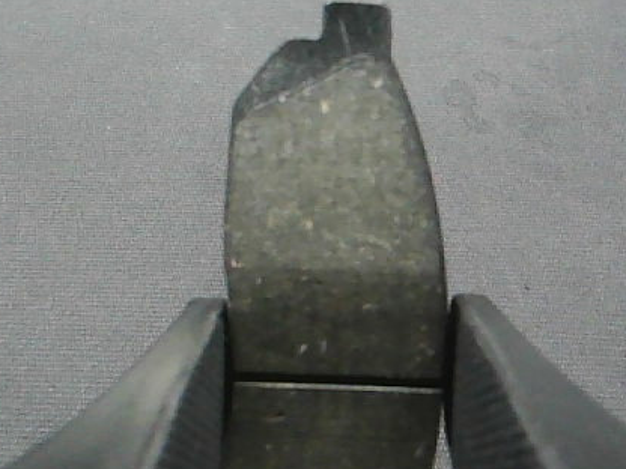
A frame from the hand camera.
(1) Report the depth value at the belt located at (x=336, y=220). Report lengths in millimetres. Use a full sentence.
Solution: From the lens, the belt located at (x=336, y=220) is about 118 millimetres away.
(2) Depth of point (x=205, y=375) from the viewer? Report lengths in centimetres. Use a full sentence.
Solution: From the viewpoint of this photo, point (x=205, y=375) is 10.1 centimetres away.
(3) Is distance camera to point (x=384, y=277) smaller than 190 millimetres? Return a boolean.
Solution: True
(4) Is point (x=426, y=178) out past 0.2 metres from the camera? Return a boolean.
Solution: False
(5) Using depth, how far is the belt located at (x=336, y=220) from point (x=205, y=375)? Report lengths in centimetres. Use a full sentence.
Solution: The distance of the belt located at (x=336, y=220) from point (x=205, y=375) is about 3.2 centimetres.
